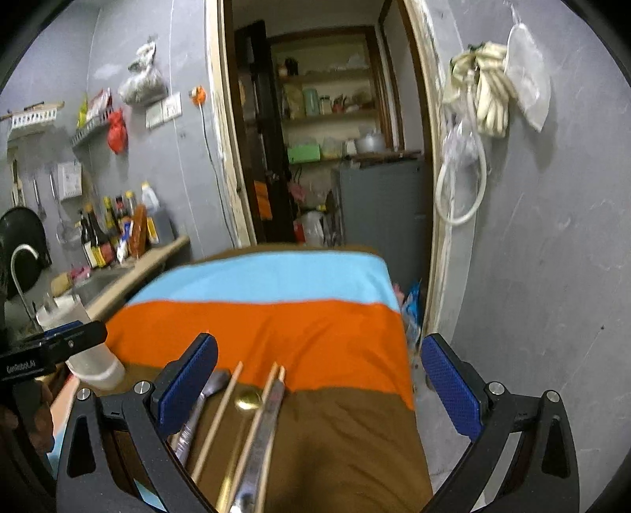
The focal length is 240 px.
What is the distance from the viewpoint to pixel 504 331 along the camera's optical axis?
0.55 m

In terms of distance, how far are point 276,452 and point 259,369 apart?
0.356ft

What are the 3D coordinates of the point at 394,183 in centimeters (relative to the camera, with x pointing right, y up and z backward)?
(36.7, 39.1, -106.4)

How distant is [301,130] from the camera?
5.993ft

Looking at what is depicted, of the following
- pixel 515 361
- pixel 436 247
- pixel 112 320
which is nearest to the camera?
pixel 112 320

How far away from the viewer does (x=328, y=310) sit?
13.59 inches

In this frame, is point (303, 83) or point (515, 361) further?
point (303, 83)

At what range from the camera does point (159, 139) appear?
2.196 ft

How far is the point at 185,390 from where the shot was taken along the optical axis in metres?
0.07

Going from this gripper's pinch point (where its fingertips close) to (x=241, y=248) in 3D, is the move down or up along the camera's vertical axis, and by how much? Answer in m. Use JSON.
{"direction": "up", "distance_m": 0.079}

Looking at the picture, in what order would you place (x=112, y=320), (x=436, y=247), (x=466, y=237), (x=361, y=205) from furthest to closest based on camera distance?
(x=361, y=205) > (x=436, y=247) > (x=466, y=237) > (x=112, y=320)

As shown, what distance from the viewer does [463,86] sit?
43.1 centimetres

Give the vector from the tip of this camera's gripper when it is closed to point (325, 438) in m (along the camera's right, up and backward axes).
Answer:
(0.006, -0.116, -0.047)

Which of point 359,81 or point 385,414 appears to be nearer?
point 385,414

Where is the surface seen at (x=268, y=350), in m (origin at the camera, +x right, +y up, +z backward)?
(-0.061, -0.105, -0.287)

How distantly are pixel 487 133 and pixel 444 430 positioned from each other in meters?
1.06

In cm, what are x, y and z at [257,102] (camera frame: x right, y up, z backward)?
(-40.1, 109.9, -132.6)

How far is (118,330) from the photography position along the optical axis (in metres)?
0.33

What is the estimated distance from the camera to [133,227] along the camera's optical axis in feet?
2.28

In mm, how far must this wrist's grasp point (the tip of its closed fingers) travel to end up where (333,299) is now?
241

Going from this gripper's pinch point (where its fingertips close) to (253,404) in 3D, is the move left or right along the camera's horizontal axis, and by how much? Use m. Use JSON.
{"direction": "left", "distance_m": 0.064}

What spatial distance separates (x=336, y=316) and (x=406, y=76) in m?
1.57

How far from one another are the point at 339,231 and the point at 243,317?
4.428ft

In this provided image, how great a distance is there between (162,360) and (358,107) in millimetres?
2074

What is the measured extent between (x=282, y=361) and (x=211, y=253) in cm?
72.4

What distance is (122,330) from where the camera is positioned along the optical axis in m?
0.33

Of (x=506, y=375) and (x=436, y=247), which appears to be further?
(x=436, y=247)
